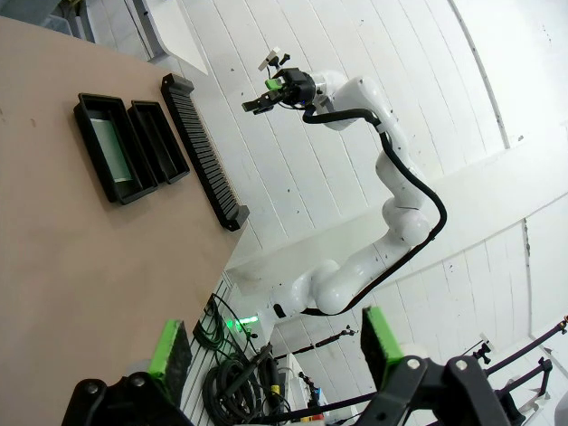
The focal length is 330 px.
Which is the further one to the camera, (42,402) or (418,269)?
(418,269)

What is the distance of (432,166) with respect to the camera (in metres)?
2.009

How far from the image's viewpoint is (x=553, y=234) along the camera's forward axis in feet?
6.521

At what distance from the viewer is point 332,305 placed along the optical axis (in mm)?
977

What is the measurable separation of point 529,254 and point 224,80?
260.8 cm

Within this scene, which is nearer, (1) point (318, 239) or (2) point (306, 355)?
(1) point (318, 239)

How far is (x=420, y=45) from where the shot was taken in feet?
5.967

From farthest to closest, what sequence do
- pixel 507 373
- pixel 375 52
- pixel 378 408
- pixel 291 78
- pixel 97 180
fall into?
pixel 507 373
pixel 375 52
pixel 291 78
pixel 97 180
pixel 378 408

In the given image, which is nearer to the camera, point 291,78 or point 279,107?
point 291,78

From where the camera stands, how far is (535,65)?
5.649ft

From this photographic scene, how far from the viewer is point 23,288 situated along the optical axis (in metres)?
0.247

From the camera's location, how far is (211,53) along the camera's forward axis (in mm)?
1952

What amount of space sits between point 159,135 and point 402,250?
733 mm

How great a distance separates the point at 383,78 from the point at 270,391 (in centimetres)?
185.3

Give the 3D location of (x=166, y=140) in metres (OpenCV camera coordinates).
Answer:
(-0.270, -0.168, 0.711)

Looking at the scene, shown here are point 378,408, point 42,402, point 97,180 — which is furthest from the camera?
point 97,180

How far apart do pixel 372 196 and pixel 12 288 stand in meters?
2.006

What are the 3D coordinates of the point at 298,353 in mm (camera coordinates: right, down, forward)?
(105, 1053, 2304)

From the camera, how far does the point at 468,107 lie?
187.9 centimetres

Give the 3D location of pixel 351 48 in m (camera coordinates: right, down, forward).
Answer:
(0.428, -1.050, 1.876)

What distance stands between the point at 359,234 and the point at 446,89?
113.7cm

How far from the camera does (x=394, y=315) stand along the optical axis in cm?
229.5

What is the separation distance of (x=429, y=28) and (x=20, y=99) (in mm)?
2239
